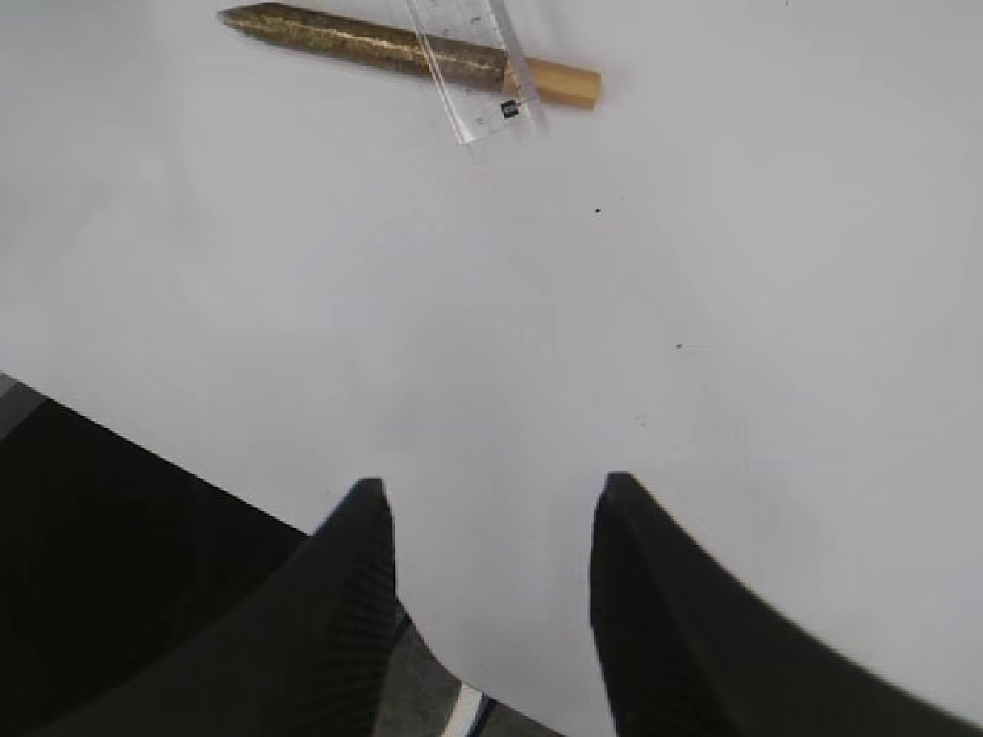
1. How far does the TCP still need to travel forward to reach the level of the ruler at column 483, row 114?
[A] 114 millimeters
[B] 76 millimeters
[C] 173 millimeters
[C] 173 millimeters
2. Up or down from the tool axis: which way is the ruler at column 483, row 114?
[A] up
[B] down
[A] up
